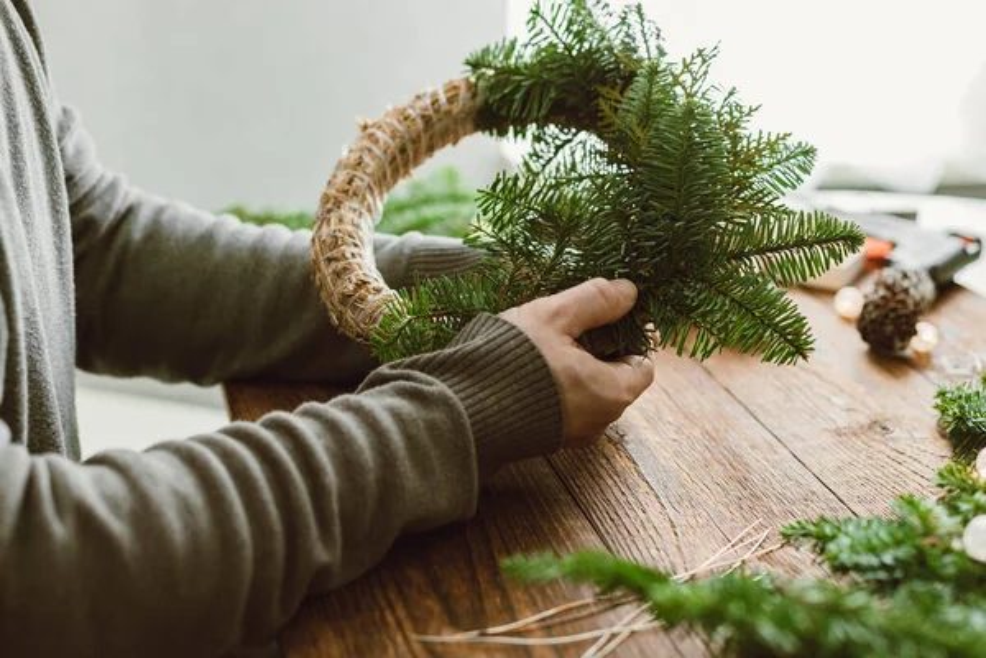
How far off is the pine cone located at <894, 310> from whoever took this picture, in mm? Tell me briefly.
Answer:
The depth is 1214 millimetres.
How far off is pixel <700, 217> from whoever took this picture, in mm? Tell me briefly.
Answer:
The depth is 991 millimetres.
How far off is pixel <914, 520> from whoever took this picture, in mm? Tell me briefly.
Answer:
The depth is 907 millimetres.
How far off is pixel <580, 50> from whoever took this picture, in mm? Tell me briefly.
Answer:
The depth is 1115 millimetres.
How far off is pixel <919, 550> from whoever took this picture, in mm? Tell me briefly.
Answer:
The depth is 884 millimetres.
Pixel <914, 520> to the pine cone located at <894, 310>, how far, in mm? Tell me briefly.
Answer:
Just about 343 millimetres.
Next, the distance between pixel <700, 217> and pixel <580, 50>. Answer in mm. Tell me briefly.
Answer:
Somewhere around 201 millimetres.
